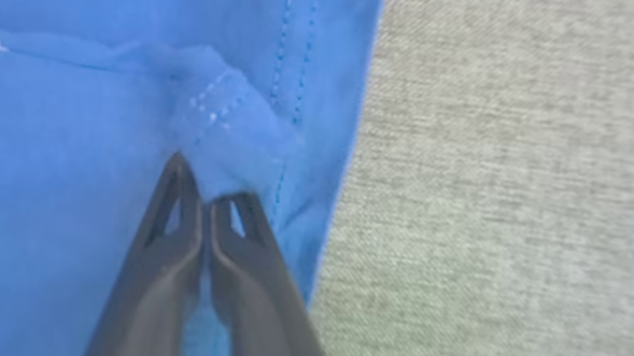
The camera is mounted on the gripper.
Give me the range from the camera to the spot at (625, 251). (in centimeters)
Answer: The spot at (625, 251) sits 12.6 cm from the camera.
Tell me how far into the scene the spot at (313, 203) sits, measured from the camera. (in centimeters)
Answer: Measured from the camera, the spot at (313, 203) is 11.4 cm away.
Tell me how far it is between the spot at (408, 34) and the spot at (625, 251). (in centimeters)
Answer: A straight line from the spot at (408, 34) to the spot at (625, 251) would be 6.2 cm long.
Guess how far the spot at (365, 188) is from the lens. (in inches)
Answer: In this image, the depth of the spot at (365, 188) is roughly 4.6 in.
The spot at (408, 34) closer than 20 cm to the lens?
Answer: Yes
